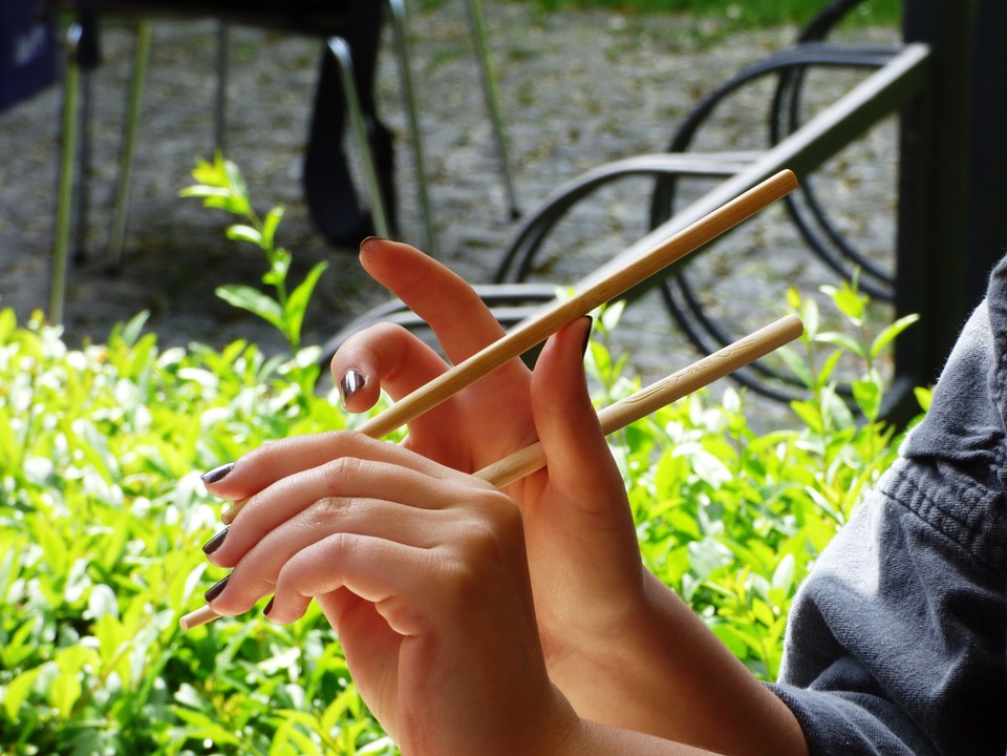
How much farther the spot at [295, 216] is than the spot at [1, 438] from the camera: 2.01 m.
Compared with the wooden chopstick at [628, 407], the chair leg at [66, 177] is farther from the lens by 1.66 m.
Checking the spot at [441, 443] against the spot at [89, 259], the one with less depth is the spot at [441, 443].
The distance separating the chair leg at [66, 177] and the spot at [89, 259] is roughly 0.59 m.
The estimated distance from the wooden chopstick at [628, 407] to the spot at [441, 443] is 0.09 m.
